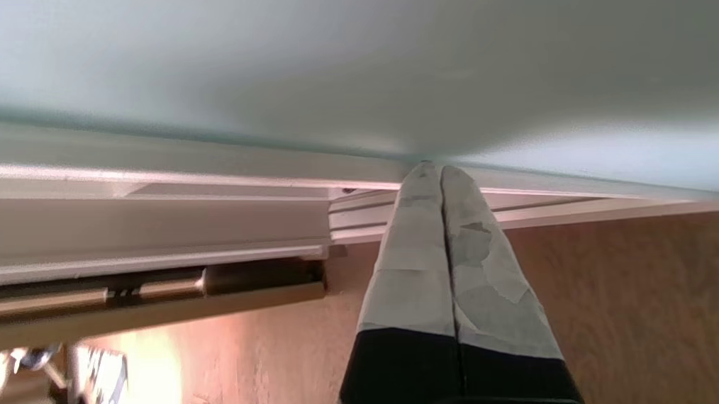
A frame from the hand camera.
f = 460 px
Please give distance of the spot at (335,224) from the spot at (91,324). (in cm)
About 53.2 cm.
depth from camera for the spot at (304,348)
(in cm)
About 133.0 cm.
ok so the spot at (109,324) and the spot at (699,264), which one is further away from the camera in this shot
The spot at (109,324).
The spot at (335,224) or the spot at (91,324), farther from camera?
The spot at (335,224).
Give the depth of the spot at (162,350) relative to the camera. (in cm)
About 227.0 cm.
Is the spot at (269,242) nearer than 130 cm to the camera or not?
Yes.
